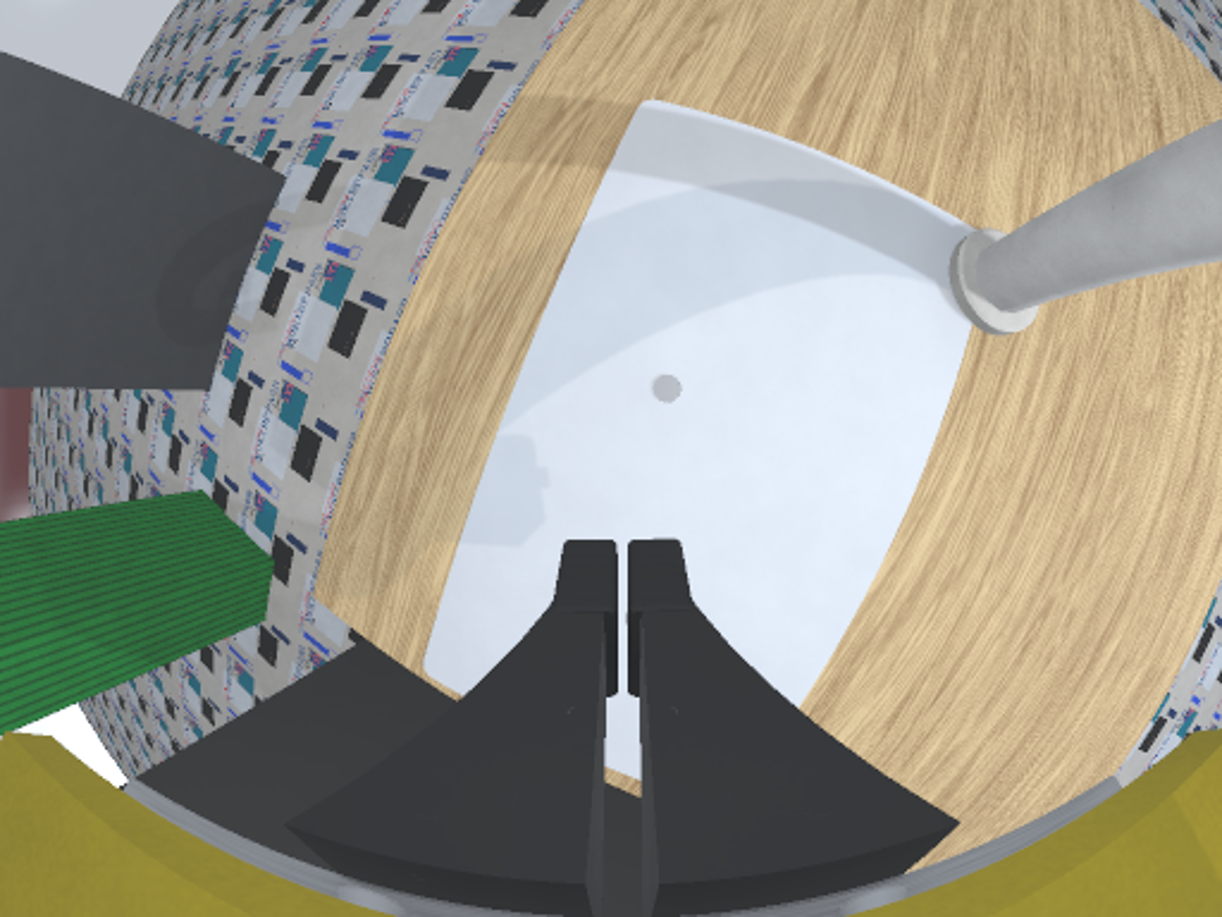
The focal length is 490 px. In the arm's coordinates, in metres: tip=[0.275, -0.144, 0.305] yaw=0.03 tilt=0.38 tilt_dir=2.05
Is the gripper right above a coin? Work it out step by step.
Coin: pixel (667, 388)
Going straight down, the gripper lands at: (685, 462)
Gap right in the picture ~ -0.013 m
Gap up in the picture ~ 0.055 m
Picture right, in the arm's axes = (cos(yaw), sin(yaw)) = (cos(0.03), sin(0.03)) = (1.000, 0.030)
Picture up, in the arm's axes = (-sin(yaw), cos(yaw)) = (-0.030, 1.000)
Move = gap right * picture right + gap up * picture up = -0.013 * (1.000, 0.030) + 0.055 * (-0.030, 1.000) = (-0.015, 0.055) m
New position = tip + move = (0.275, -0.144) + (-0.015, 0.055) = (0.260, -0.089) m
Distance to move = sqrt((-0.015)**2 + 0.055**2) = 0.057 m
Lined up (within 0.02 m)? 0.057 >= 0.02, so no
